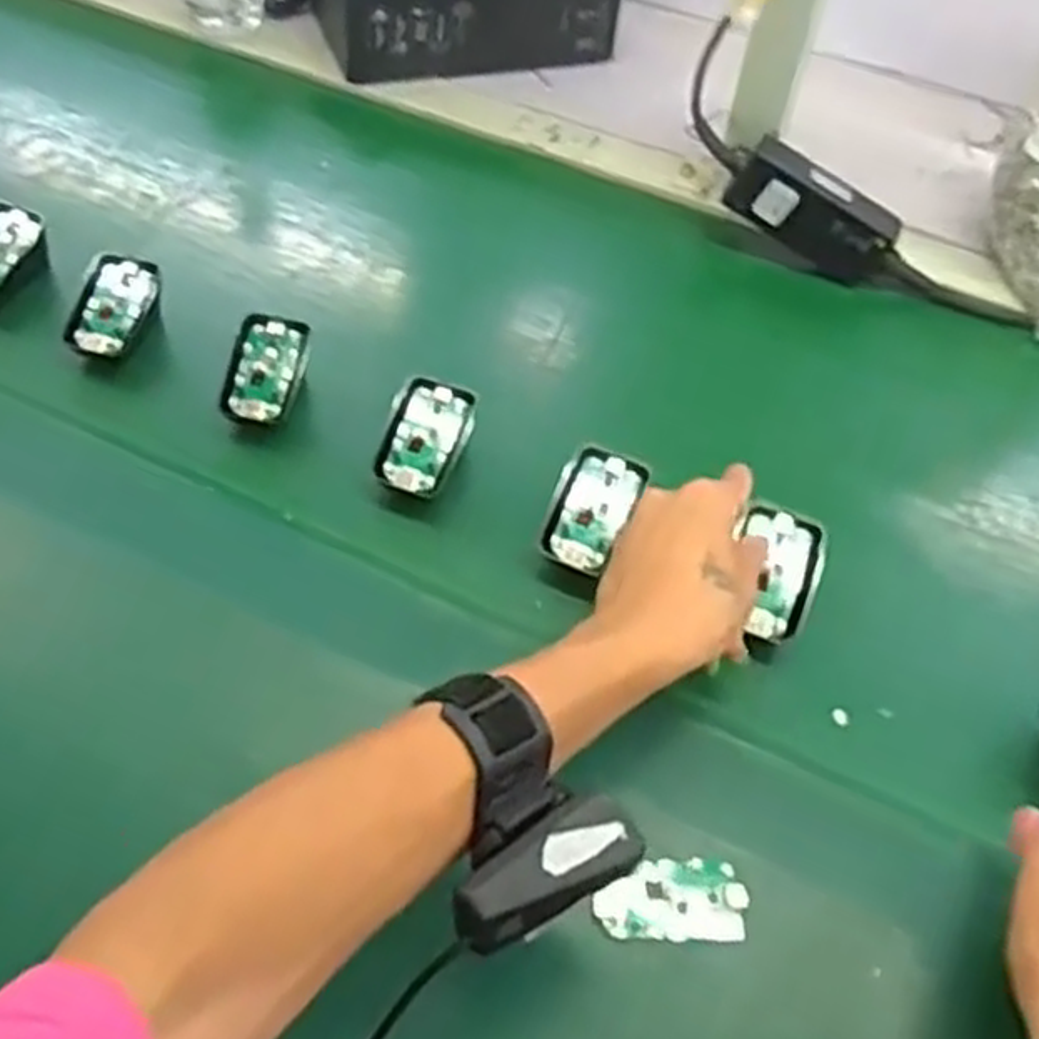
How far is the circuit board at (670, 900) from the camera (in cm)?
47.1
